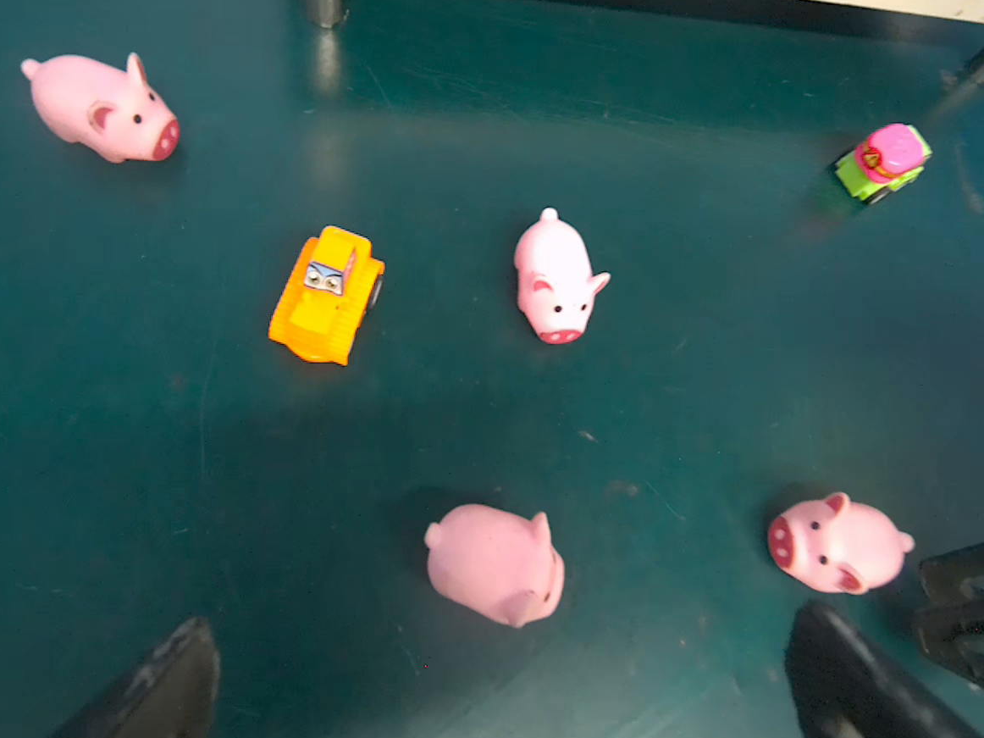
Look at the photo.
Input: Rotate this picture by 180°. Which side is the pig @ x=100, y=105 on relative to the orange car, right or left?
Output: right
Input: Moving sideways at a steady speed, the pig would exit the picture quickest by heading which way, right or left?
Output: left
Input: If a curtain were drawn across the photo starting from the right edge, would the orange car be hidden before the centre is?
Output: no
